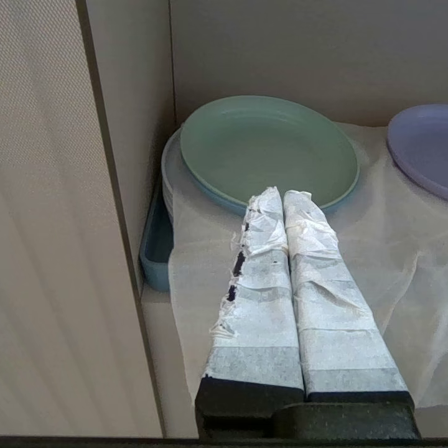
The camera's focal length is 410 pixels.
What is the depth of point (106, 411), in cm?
52.6
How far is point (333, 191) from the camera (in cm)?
40.4
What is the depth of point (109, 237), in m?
0.294
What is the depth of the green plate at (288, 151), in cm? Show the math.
True size: about 18.8 cm
Edge pixels: (182, 153), (353, 151)
Size in pixels = sqrt((353 - 182)^2 + (153 - 151)^2) = 171 px
Distance from the camera = focal length * true size / size in pixels = 410 * 18.8 / 171 = 45.1 cm
